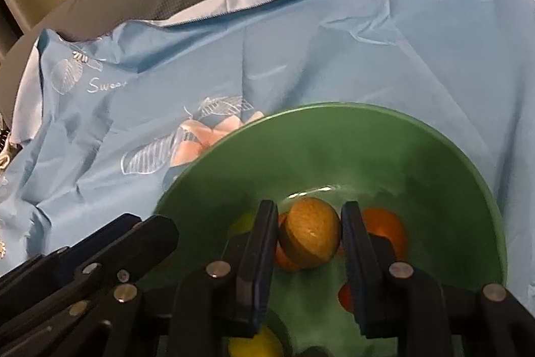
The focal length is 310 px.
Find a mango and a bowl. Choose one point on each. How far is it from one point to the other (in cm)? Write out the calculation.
Mango: pixel (312, 233), depth ~ 10.6 cm
Bowl: pixel (462, 166), depth ~ 14.9 cm
Gap across the image ~ 8.0 cm
Depth gap = 14.9 - 10.6 = 4.3 cm
Straight-line distance = sqrt(gap across the image**2 + depth gap**2) = sqrt(8.0**2 + 4.3**2) = 9.1 cm
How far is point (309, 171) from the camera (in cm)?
23.2
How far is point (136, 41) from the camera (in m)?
0.47
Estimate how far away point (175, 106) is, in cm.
38.8
